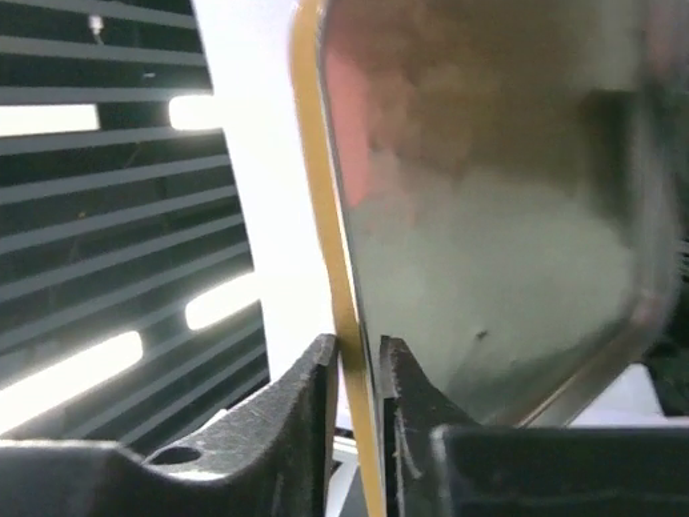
<question>Camera distance of the spot at pixel (243, 296)? (in feet) Number only.</question>
<answer>9.8</answer>
<question>Camera distance of the spot at pixel (176, 341)? (in feet) Number only.</question>
<answer>8.4</answer>
<question>Camera distance of the spot at pixel (109, 184)? (in feet) Number only.</question>
<answer>7.3</answer>
<question>Camera distance of the spot at pixel (560, 151)? (in feet) Number only.</question>
<answer>0.7</answer>
<question>Camera distance of the spot at pixel (56, 359)? (in feet) Number only.</question>
<answer>6.7</answer>
<question>Camera distance of the spot at pixel (252, 463)? (in feet) Number only.</question>
<answer>0.2</answer>
